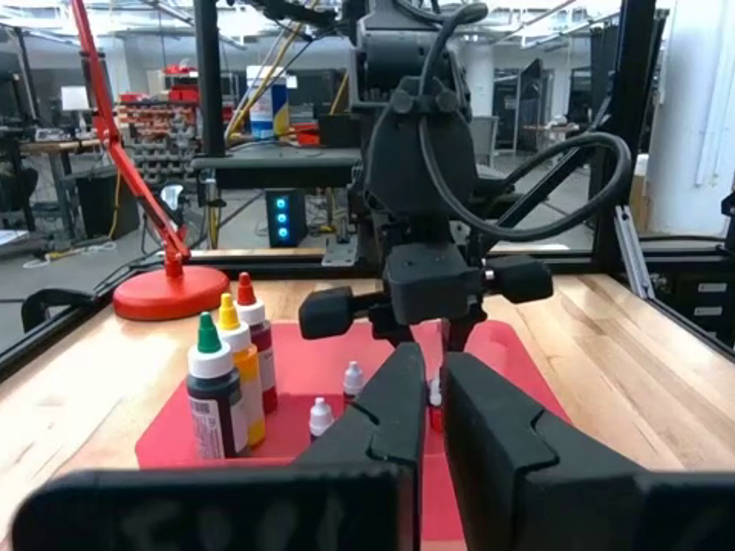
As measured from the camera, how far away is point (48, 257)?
9.477 feet

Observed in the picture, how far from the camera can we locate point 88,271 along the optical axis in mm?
2669

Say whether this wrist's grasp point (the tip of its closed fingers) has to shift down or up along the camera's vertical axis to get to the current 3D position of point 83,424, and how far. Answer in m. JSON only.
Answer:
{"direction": "down", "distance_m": 0.091}

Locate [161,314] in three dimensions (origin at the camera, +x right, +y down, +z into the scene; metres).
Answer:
(-0.227, 0.043, 0.558)

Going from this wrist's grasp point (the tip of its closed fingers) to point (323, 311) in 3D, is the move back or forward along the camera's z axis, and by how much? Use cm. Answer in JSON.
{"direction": "forward", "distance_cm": 20.6}

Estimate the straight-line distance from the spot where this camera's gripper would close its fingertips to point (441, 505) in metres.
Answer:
0.203

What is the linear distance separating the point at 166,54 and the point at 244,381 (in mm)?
3818

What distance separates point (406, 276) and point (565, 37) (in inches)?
136.94

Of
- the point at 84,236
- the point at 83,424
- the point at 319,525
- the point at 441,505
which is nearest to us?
the point at 319,525

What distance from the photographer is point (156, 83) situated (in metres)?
3.611

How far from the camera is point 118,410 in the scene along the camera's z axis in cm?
39.2

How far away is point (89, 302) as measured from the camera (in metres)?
0.590

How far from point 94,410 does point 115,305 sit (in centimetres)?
20.3

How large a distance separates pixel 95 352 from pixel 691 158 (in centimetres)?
324.5

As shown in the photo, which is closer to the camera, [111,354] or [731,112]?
[111,354]

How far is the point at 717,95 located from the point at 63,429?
3316mm

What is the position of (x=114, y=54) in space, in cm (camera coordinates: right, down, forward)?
(-175.1, -153.3, 350.6)

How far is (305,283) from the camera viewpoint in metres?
0.689

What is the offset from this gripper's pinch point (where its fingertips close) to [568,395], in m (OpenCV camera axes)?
(0.148, 0.077, 0.283)

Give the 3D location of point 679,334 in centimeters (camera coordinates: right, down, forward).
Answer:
(32.0, 6.0, 48.9)

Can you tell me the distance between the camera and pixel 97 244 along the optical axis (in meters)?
3.133

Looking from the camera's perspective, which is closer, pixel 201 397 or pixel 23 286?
pixel 201 397

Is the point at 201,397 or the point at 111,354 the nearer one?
the point at 201,397

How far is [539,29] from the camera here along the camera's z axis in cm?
317.1

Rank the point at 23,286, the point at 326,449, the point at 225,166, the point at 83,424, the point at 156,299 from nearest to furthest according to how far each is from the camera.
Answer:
1. the point at 326,449
2. the point at 83,424
3. the point at 156,299
4. the point at 225,166
5. the point at 23,286

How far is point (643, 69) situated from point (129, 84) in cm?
381.0

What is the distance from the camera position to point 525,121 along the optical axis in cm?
343.8
